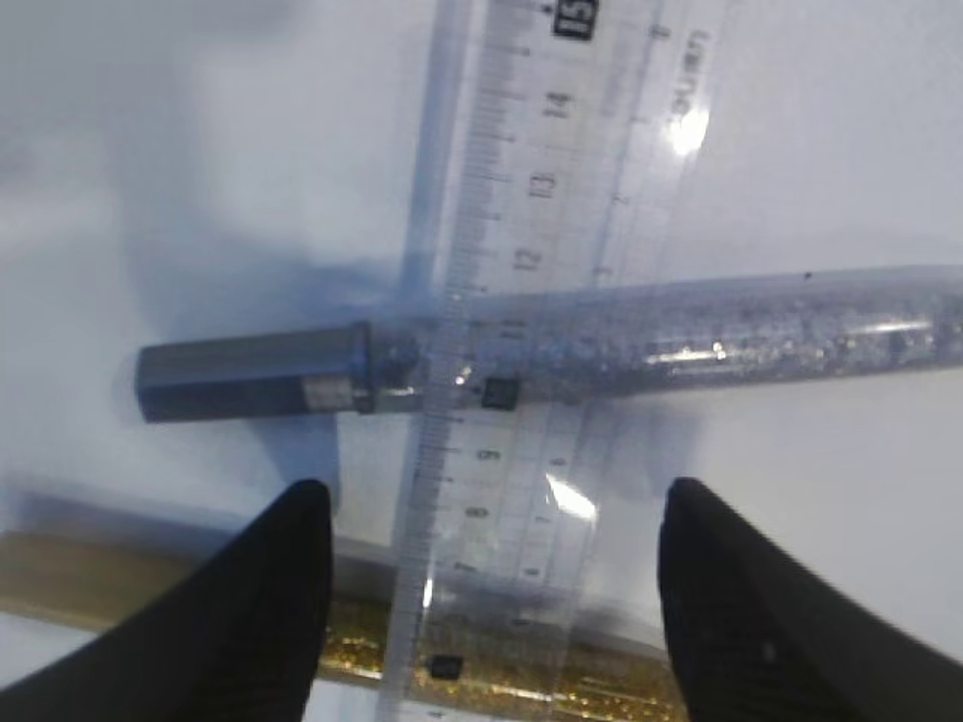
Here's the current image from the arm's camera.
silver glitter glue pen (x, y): (647,351)
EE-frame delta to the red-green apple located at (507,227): No red-green apple in view.
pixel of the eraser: Not in frame.
